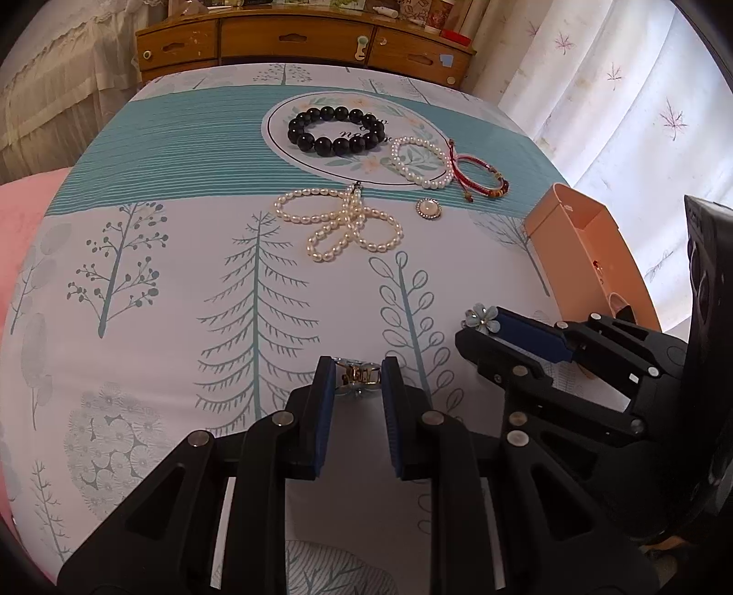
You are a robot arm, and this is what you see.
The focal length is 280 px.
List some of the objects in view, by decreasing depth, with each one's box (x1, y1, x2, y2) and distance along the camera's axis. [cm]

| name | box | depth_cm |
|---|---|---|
| wooden drawer cabinet | [368, 27, 470, 87] | 67.7 |
| red string bracelet | [448, 139, 509, 202] | 25.4 |
| white pearl bracelet | [391, 136, 454, 189] | 22.0 |
| black bead bracelet | [288, 106, 386, 157] | 21.0 |
| round pearl brooch | [416, 199, 442, 220] | 20.3 |
| white pearl bracelet | [274, 183, 404, 262] | 18.2 |
| pink box | [525, 184, 661, 330] | 15.7 |

